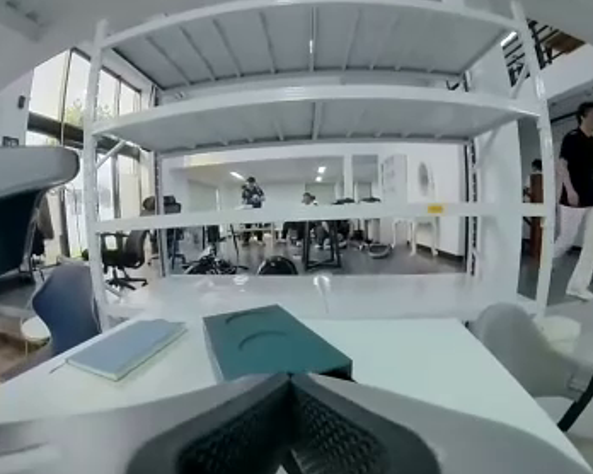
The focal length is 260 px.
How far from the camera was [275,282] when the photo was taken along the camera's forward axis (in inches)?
53.56

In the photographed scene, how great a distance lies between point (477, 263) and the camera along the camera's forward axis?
4.539ft

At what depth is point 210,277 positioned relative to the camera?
57.54 inches

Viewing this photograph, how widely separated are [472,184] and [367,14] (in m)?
1.099

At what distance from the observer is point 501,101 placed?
2.603 feet

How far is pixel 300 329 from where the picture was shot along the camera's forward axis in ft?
1.241

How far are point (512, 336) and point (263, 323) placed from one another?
1.789 feet

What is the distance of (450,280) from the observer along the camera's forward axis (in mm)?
1314

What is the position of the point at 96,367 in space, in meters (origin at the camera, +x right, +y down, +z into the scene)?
(-0.339, 0.217, 0.337)

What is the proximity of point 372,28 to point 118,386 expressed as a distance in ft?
4.817

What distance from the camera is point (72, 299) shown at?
93.6 centimetres

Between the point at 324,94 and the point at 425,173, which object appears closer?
the point at 324,94

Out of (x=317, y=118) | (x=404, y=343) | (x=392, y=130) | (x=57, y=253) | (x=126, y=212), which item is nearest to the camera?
(x=404, y=343)

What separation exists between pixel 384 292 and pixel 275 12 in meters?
1.303

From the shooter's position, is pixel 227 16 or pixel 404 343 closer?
pixel 404 343

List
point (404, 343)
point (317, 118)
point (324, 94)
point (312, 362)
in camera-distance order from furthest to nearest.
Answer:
point (317, 118)
point (324, 94)
point (404, 343)
point (312, 362)

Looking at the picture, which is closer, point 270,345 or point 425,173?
point 270,345

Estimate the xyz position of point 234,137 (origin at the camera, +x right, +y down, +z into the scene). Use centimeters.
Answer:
(-33.2, -53.9, 132.4)

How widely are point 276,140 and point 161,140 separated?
2.032ft

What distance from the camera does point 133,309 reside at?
0.934m

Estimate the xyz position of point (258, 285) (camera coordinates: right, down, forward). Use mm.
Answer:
(-195, 246, 1282)

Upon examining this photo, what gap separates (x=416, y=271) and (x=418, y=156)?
226.5cm

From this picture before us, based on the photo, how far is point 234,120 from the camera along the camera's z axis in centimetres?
103.6
